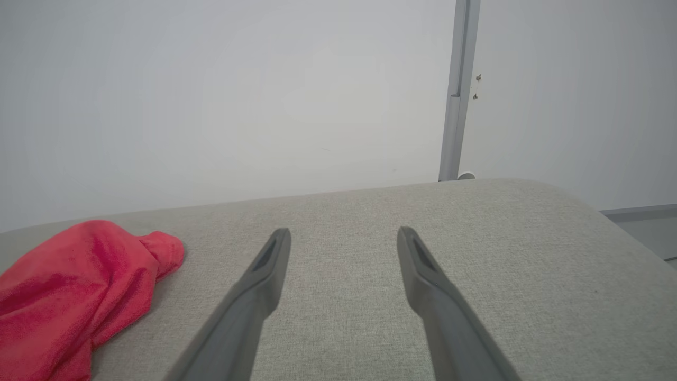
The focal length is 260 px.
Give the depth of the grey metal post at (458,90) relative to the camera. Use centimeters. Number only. 56.5
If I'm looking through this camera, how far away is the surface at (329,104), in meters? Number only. 0.534
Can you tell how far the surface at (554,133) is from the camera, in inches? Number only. 24.8
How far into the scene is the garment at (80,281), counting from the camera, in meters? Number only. 0.210
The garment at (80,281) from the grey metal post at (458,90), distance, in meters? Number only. 0.665
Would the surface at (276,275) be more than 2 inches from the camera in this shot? Yes
